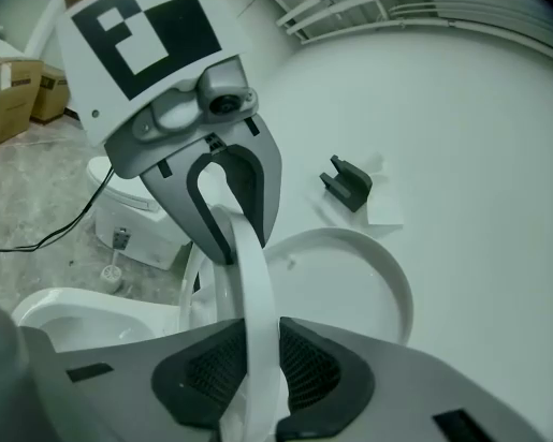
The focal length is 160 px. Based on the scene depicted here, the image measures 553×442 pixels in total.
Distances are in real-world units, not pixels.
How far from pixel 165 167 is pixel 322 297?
31.8 centimetres

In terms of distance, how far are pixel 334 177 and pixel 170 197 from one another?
598 millimetres

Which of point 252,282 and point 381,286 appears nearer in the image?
point 252,282

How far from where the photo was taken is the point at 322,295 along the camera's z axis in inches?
11.60

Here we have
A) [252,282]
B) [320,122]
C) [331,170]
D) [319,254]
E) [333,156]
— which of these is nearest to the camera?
[252,282]

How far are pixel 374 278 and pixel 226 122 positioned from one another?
1.031 feet

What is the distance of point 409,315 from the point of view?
0.604 feet

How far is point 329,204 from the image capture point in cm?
57.2

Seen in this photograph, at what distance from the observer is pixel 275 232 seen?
2.266 feet

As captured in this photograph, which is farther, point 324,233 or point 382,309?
point 324,233

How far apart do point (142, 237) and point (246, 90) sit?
3.190ft

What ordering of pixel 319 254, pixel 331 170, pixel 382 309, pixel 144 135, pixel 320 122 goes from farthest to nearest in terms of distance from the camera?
1. pixel 320 122
2. pixel 331 170
3. pixel 319 254
4. pixel 382 309
5. pixel 144 135

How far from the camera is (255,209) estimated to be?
0.140 metres

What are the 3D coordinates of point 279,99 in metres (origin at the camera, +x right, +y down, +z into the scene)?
(0.038, -1.057, 1.258)

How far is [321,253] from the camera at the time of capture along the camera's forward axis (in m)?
0.345

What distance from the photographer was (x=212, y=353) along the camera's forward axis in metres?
0.056

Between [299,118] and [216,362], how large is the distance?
1129 millimetres

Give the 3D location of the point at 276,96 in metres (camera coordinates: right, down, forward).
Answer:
(0.012, -1.161, 1.335)

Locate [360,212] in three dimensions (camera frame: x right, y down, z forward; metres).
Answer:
(0.262, -0.029, 0.483)

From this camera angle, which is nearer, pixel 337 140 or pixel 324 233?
pixel 324 233

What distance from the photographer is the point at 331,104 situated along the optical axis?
0.782 meters

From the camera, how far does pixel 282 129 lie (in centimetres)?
100.0

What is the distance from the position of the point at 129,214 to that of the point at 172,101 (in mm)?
846
